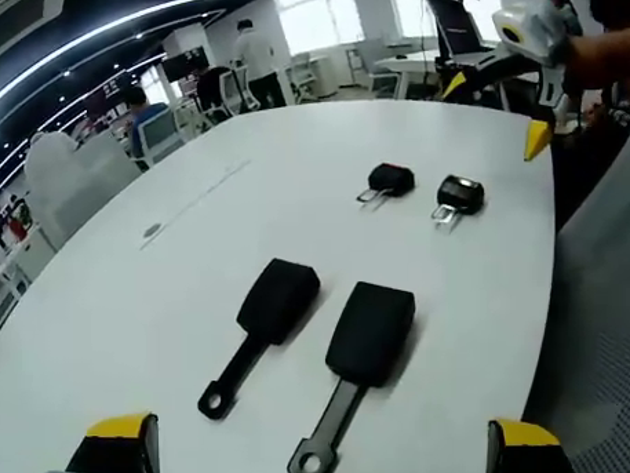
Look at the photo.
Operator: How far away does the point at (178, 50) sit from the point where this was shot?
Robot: The camera is 411 centimetres from the point at (178, 50).
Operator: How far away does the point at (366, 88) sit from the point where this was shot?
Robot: The camera is 381 centimetres from the point at (366, 88).
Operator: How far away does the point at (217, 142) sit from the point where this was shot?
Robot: The camera is 80 centimetres from the point at (217, 142).
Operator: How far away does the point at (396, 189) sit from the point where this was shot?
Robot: The camera is 36 centimetres from the point at (396, 189).
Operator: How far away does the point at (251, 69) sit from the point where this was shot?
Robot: The camera is 306 centimetres from the point at (251, 69).
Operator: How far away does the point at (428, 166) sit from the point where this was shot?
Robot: The camera is 41 centimetres from the point at (428, 166).
